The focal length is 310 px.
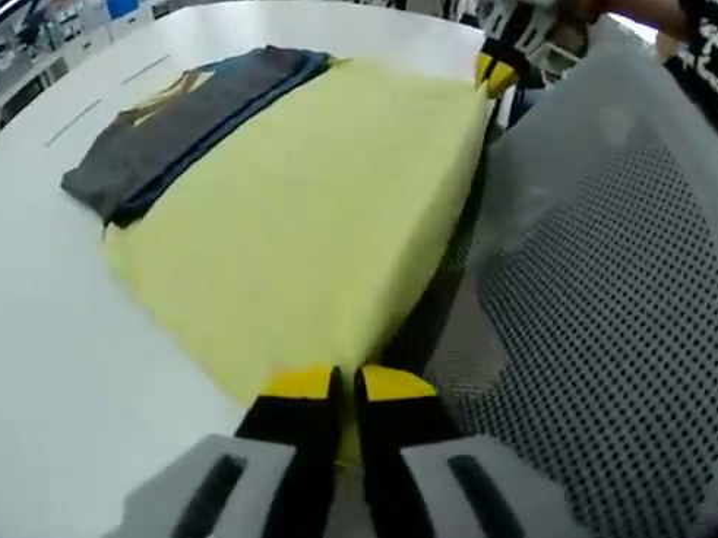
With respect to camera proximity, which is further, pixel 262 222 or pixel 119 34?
pixel 119 34

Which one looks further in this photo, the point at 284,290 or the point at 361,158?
the point at 361,158

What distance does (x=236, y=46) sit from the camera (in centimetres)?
39.5

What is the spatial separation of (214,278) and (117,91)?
1.554 feet

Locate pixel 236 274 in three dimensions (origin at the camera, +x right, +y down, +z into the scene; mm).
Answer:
(-71, 4, 169)

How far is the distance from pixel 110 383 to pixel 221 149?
0.674ft

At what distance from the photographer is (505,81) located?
0.251m

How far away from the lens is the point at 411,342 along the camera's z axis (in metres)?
0.157

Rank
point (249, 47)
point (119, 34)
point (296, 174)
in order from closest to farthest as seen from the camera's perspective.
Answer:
point (296, 174) → point (249, 47) → point (119, 34)

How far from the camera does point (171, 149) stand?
23.1 cm

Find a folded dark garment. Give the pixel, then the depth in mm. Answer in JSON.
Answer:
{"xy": [177, 127], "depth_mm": 251}

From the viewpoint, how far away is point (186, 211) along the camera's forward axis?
198mm

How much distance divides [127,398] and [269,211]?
6.07 inches

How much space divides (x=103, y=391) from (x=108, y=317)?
0.052 m

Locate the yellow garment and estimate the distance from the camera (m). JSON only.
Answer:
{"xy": [309, 208], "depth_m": 0.194}

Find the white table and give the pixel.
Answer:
(24, 317)

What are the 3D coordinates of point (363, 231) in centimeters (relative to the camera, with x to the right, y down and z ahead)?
(0.3, -2.2, 18.0)

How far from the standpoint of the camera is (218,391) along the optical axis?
5.68 inches

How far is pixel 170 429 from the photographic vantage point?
5.12 inches

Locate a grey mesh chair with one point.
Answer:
(638, 334)

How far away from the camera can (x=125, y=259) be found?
7.01 inches
